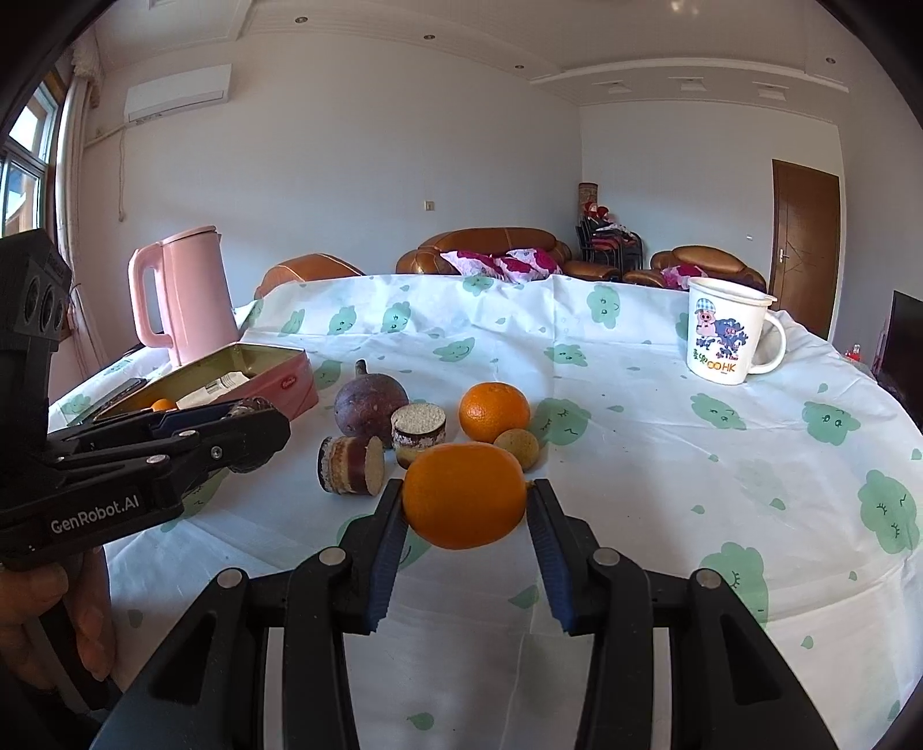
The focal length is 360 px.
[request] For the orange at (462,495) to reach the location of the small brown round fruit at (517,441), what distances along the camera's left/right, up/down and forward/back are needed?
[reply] right: 3.1 cm / up: 0.2 cm / forward: 10.6 cm
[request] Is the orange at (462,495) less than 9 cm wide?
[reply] yes
